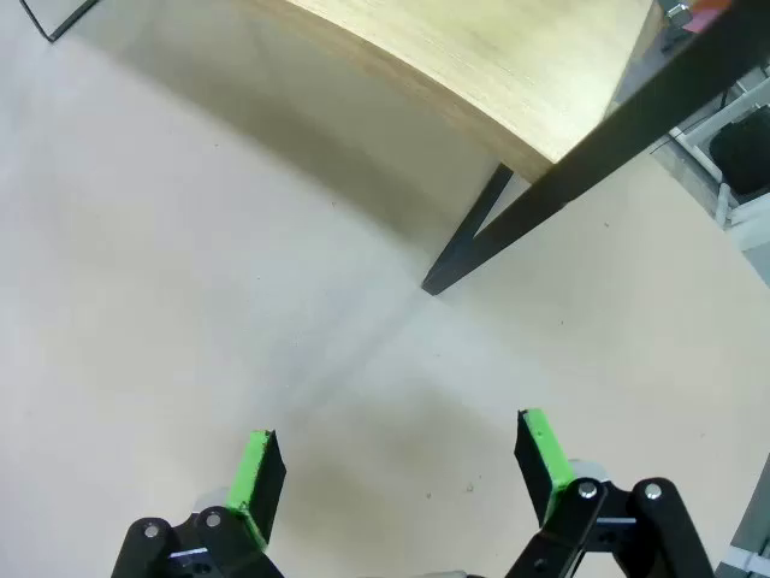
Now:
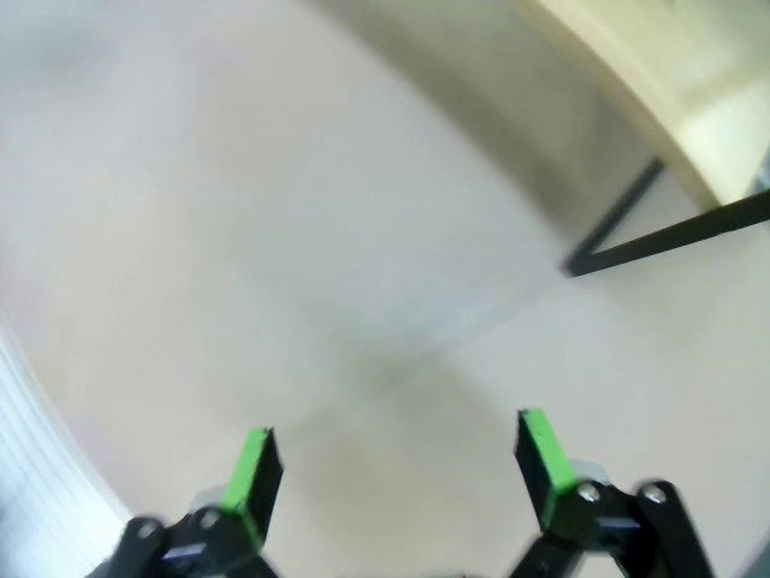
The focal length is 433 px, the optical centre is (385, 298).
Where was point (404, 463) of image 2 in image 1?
[302, 538]
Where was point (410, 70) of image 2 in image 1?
[229, 104]
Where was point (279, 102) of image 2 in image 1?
[101, 173]
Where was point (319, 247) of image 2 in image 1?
[158, 323]
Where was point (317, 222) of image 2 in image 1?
[151, 296]
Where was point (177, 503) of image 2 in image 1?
out of view
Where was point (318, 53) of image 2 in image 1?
[134, 110]
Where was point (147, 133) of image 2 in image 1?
out of view
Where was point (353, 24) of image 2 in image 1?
[168, 70]
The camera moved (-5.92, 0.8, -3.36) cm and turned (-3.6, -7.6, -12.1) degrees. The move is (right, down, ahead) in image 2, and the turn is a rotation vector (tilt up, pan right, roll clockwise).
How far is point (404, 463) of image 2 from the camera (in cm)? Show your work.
In image 1: (302, 538)
Lens distortion: too large to triangulate
Depth ~ 27.8 cm
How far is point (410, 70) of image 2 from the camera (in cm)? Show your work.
In image 1: (229, 104)
Lens distortion: too large to triangulate
Depth ~ 29.8 cm
